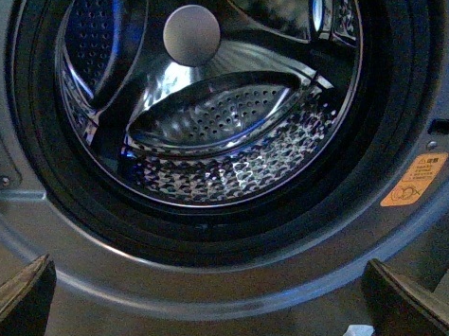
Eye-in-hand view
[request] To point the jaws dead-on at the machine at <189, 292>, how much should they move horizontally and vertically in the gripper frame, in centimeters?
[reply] You'd move 1.6 centimeters to the right and 25.9 centimeters down.
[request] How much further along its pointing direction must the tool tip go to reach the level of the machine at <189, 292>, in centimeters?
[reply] Still 26.3 centimeters.
